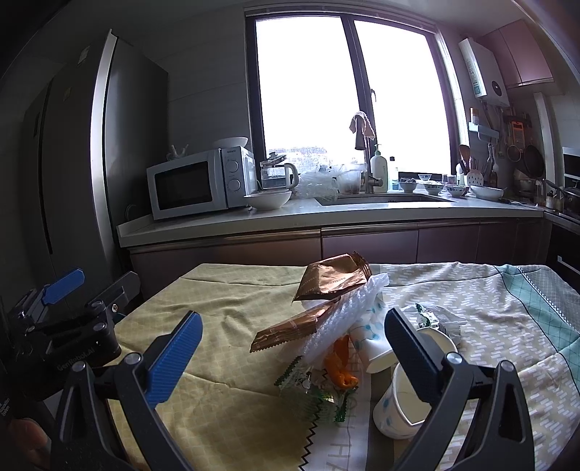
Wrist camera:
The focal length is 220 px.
Q: How far is it from the surface at (185, 372) over to the surface at (210, 318) in millimeters?
A: 118
Q: How far is it from the surface at (442, 90) over to the surface at (405, 204) in millimeters?
A: 1325
Q: How far is it from the surface at (190, 225) over to the surface at (283, 88) in millimeters?
A: 1069
Q: What's the z-distance of the surface at (134, 196) from the camera in millimeters?
A: 786
Q: Depth reading at the surface at (405, 204) in millimeters?
A: 693
Q: What's the z-distance of the surface at (283, 88) from the camera in millimeters?
A: 1119
Q: Under 500 mm from the camera, the surface at (442, 90)?
A: Nope
